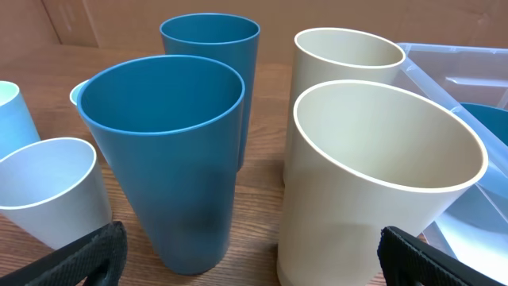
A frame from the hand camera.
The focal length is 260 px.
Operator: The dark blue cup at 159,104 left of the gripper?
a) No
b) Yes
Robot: b) Yes
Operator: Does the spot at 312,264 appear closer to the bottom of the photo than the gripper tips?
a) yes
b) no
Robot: a) yes
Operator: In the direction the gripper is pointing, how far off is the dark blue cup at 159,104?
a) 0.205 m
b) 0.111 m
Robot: b) 0.111 m
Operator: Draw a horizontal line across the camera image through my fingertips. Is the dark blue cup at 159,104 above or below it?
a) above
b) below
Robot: a) above
